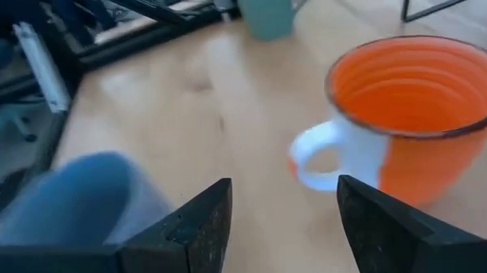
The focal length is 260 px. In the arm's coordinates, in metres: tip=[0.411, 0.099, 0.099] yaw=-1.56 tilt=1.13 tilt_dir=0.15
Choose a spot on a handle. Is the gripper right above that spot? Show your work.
Handle: pixel (319, 138)
Where the gripper would land: (316, 271)
Gap right in the image: about 0.020 m
Gap up in the image: about 0.053 m
Image right, in the arm's axes = (cos(yaw), sin(yaw)) = (cos(-1.56), sin(-1.56)) = (0.011, -1.000)
Image up, in the arm's axes = (-sin(yaw), cos(yaw)) = (1.000, 0.011)
Move = gap right * image right + gap up * image up = 0.020 * (0.011, -1.000) + 0.053 * (1.000, 0.011) = (0.053, -0.019) m
New position = tip + move = (0.411, 0.099) + (0.053, -0.019) = (0.464, 0.080) m
Distance to move = sqrt(0.053^2 + (-0.019)^2) = 0.056 m
Lined up (within 0.02 m)? 0.056 >= 0.02, so no
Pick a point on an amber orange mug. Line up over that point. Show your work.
Amber orange mug: pixel (418, 88)
Where the gripper would land: (316, 271)
Gap right in the image: about 0.089 m
Gap up in the image: about 0.084 m
Image right, in the arm's axes = (cos(yaw), sin(yaw)) = (cos(-1.56), sin(-1.56)) = (0.011, -1.000)
Image up, in the arm's axes = (-sin(yaw), cos(yaw)) = (1.000, 0.011)
Move = gap right * image right + gap up * image up = 0.089 * (0.011, -1.000) + 0.084 * (1.000, 0.011) = (0.085, -0.088) m
New position = tip + move = (0.411, 0.099) + (0.085, -0.088) = (0.496, 0.011) m
Distance to move = sqrt(0.085^2 + (-0.088)^2) = 0.122 m
Lined up to begin with (within 0.02 m)? 0.122 >= 0.02, so no
